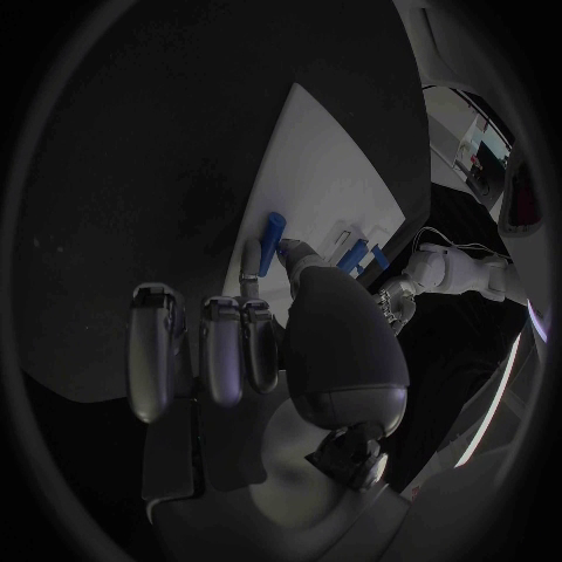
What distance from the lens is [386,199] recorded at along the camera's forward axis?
19.1cm

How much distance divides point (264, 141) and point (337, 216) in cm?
11.2

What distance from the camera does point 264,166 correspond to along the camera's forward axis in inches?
3.49

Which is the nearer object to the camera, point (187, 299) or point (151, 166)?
point (151, 166)

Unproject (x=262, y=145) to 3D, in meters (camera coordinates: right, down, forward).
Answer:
(-0.008, -0.064, 0.080)

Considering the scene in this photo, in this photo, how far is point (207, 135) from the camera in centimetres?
6.3

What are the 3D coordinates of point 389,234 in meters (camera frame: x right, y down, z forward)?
(0.258, -0.085, 0.304)

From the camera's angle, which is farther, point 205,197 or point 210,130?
point 205,197

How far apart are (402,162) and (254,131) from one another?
19.9 cm

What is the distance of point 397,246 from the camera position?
459mm

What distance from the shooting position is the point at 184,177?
0.071 m

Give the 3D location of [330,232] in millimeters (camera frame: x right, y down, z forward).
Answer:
(63, -46, 177)

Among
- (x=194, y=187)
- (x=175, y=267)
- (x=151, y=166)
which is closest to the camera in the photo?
(x=151, y=166)

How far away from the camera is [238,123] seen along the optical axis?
0.065 m

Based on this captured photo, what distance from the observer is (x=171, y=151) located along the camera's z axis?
0.059 meters

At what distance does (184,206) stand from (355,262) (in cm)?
20.5

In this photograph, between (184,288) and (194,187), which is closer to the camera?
(194,187)

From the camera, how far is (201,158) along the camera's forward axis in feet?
0.228

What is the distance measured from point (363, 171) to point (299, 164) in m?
0.082

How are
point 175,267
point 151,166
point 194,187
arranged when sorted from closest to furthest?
point 151,166 < point 194,187 < point 175,267

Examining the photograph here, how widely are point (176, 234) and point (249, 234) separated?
56mm

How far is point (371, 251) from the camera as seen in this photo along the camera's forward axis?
0.288 meters
